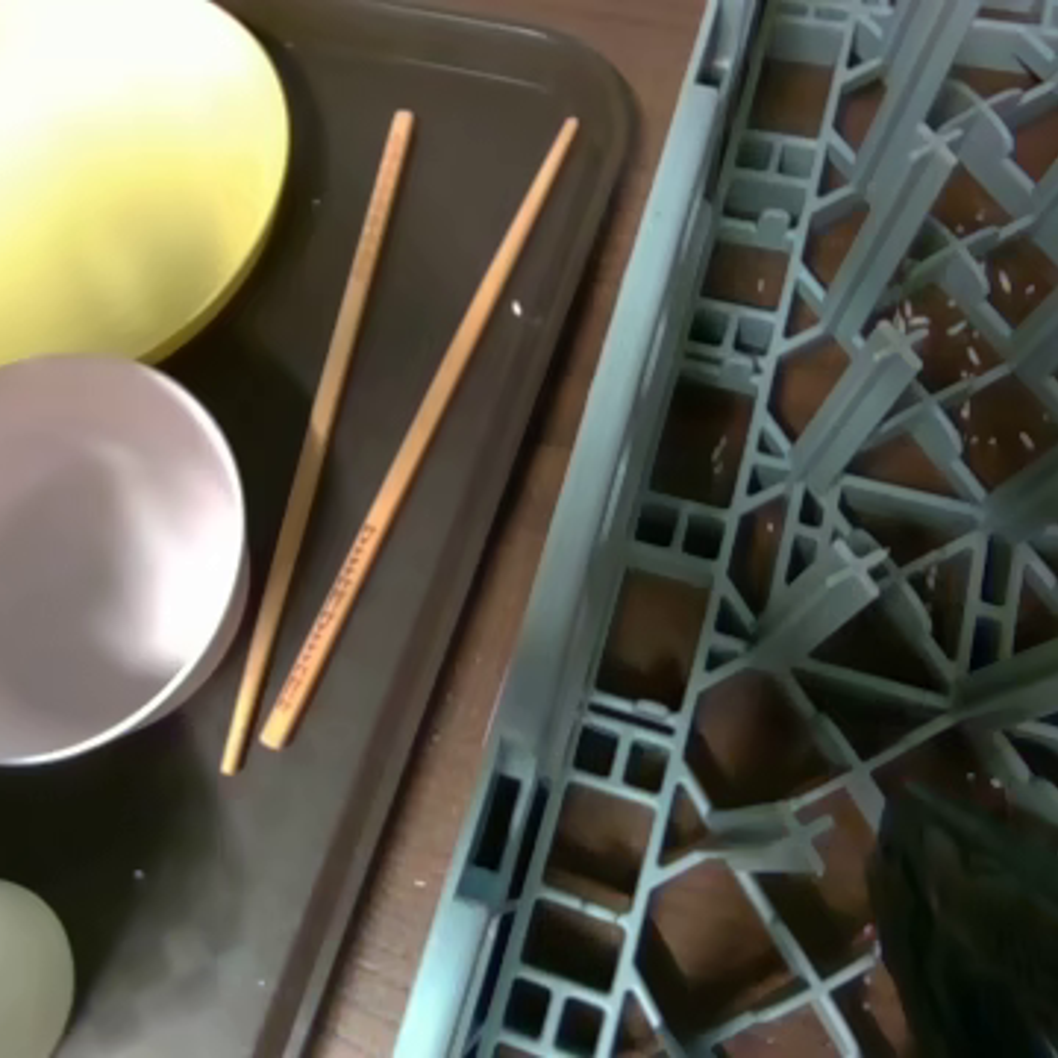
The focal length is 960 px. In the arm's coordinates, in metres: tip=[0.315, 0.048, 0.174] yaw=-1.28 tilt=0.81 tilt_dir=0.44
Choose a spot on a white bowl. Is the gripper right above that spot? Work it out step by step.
White bowl: at (39, 559)
Where the gripper would land: (465, 883)
Gap right in the image: about -0.147 m
Gap up in the image: about 0.099 m
Image right, in the arm's axes = (cos(yaw), sin(yaw)) = (cos(-1.28), sin(-1.28)) = (0.287, -0.958)
Image up, in the arm's axes = (-sin(yaw), cos(yaw)) = (0.958, 0.287)
Move = gap right * image right + gap up * image up = -0.147 * (0.287, -0.958) + 0.099 * (0.958, 0.287) = (0.053, 0.169) m
Target = tip + move = (0.315, 0.048) + (0.053, 0.169) = (0.368, 0.217) m
Distance to move = sqrt(0.053^2 + 0.169^2) = 0.177 m
Lined up (within 0.02 m)? 0.177 >= 0.02, so no
